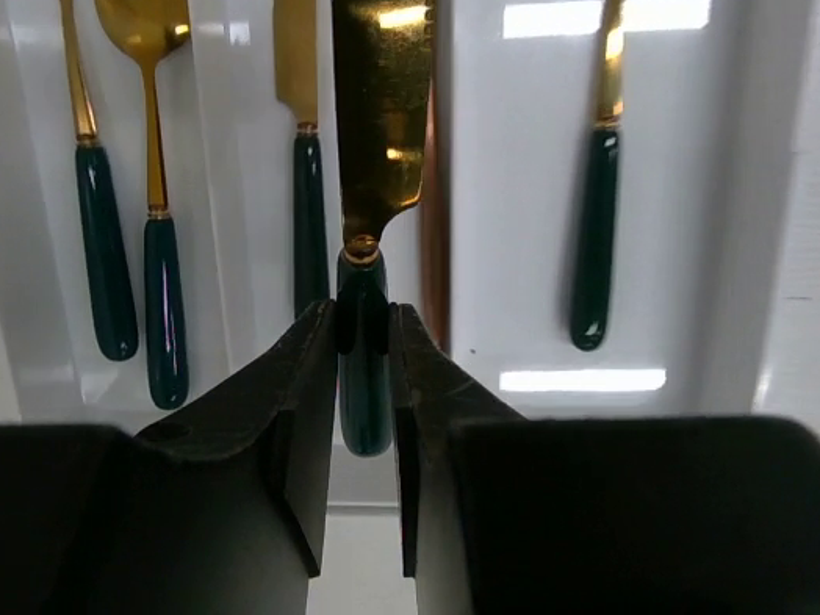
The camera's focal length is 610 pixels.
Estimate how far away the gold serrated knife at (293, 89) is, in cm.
21.9
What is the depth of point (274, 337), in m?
0.247
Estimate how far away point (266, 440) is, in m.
0.070
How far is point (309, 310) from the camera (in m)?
0.136
